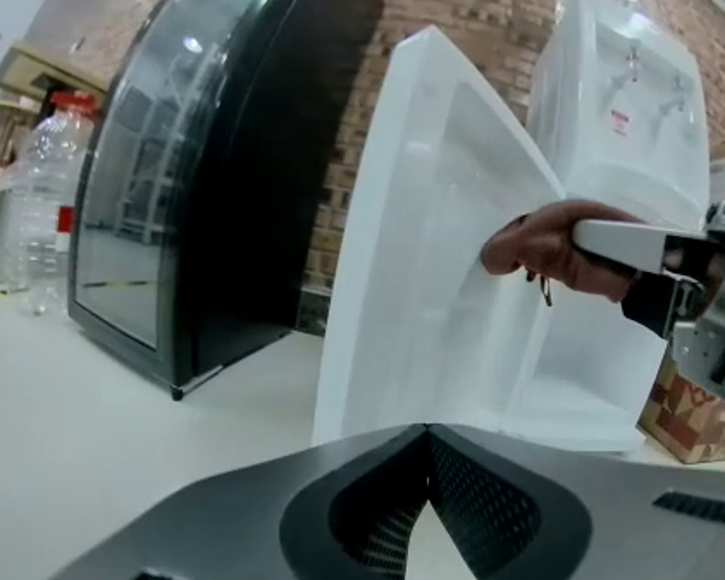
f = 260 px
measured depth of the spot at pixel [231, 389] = 0.43 meters
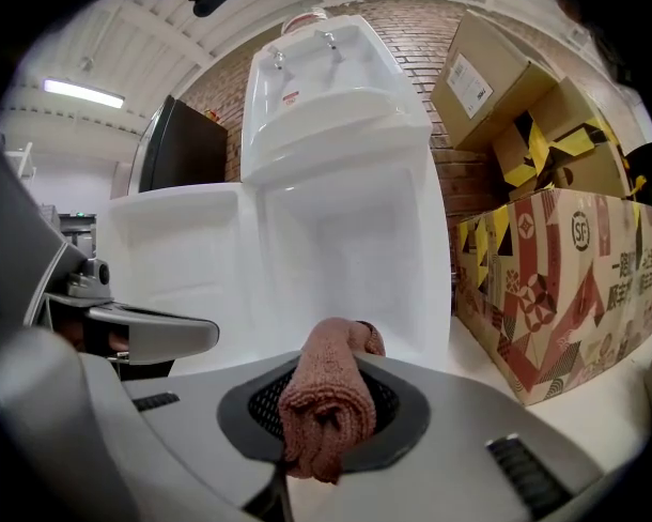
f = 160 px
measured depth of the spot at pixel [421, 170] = 0.19 meters
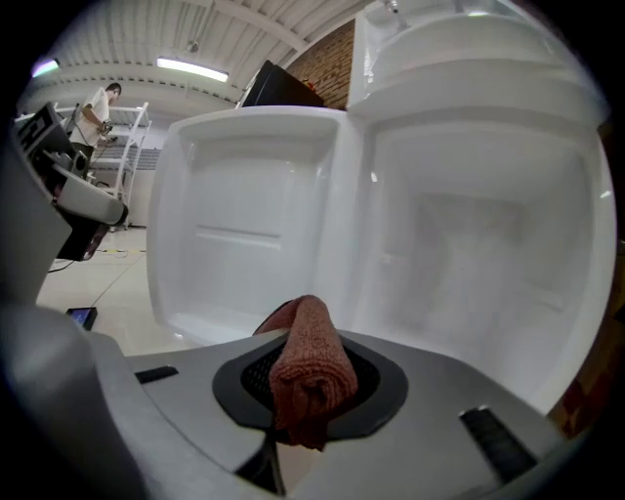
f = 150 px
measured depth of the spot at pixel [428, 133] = 0.11 meters
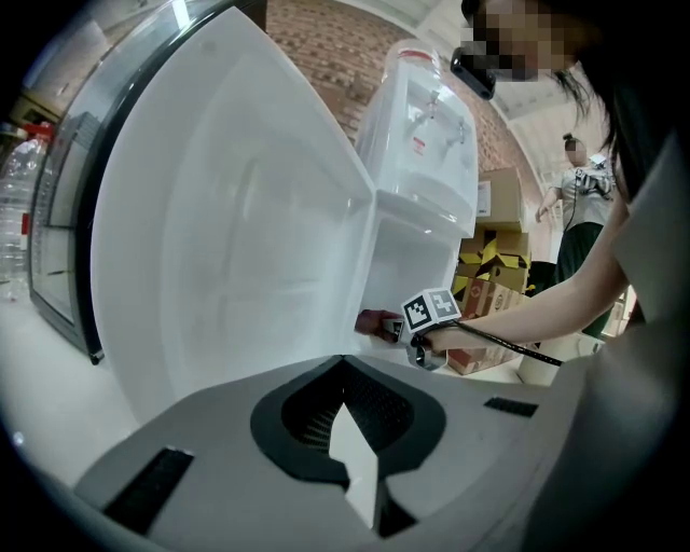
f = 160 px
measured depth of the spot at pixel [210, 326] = 0.11 meters
